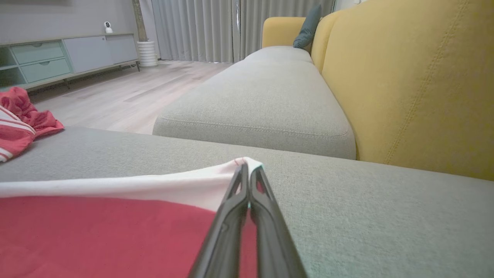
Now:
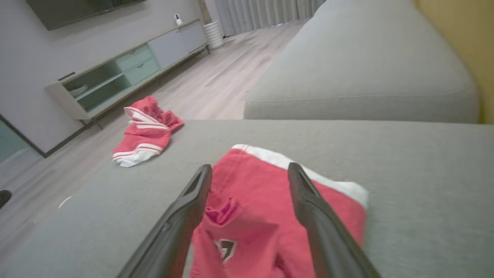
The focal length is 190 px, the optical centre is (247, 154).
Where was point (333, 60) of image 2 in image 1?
[248, 94]
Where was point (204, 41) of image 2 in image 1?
[135, 57]
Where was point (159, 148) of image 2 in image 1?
[9, 153]
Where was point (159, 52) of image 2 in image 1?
[75, 54]
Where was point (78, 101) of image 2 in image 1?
out of view
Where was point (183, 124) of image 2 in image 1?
[61, 129]
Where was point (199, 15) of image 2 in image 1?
[134, 31]
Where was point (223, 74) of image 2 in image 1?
[149, 93]
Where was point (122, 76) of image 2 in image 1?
[15, 69]
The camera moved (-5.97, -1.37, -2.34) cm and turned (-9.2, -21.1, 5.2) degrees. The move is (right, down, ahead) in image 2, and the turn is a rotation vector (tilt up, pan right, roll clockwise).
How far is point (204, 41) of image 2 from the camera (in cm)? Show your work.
Same point in image 1: (135, 57)
Lens distortion: small
Without the rotation = (135, 57) rotated by (9.2, 21.1, -5.2) degrees = (201, 40)
Parallax in x = 201 - 204 = -3 px, too small to triangulate
Estimated depth ~ 286.9 cm
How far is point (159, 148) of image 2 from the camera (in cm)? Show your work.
Same point in image 1: (9, 153)
Lens distortion: too large to triangulate
Estimated depth ~ 40.4 cm
